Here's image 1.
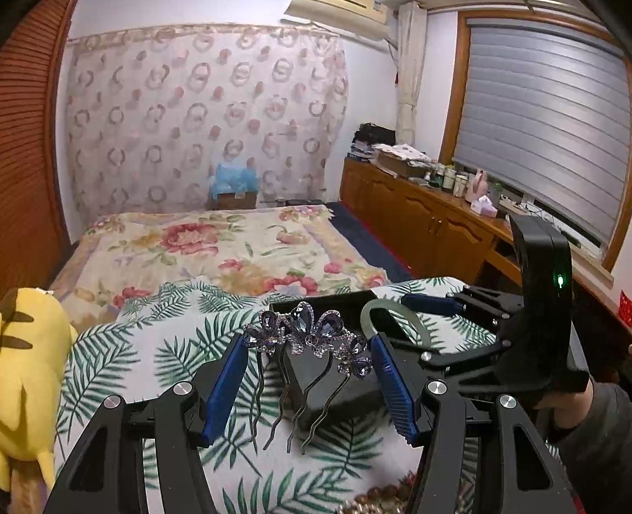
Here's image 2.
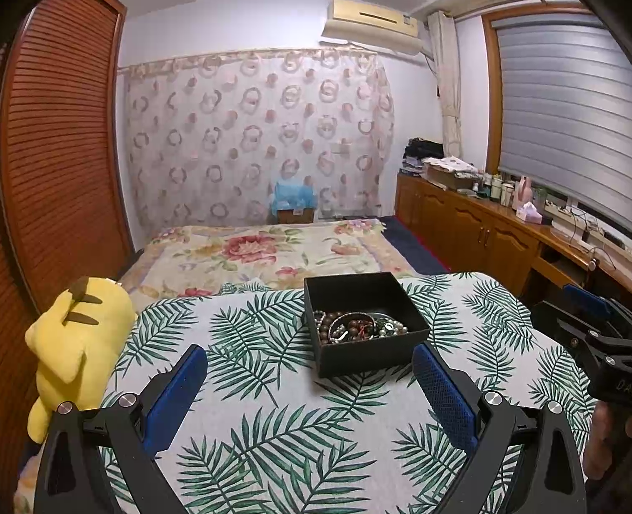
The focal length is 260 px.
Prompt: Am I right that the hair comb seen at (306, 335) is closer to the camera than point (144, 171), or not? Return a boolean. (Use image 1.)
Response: true

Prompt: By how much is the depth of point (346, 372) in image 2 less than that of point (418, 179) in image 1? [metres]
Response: 1.39 meters

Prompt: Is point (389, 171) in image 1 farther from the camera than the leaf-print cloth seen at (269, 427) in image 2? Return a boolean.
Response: true

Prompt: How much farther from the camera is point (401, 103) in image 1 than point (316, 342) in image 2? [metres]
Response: 1.57 meters

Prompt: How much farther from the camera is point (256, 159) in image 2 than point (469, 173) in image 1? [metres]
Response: 0.34 meters

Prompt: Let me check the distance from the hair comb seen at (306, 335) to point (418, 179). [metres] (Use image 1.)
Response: 1.81 meters

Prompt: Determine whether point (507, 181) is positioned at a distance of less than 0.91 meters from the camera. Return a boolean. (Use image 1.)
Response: false

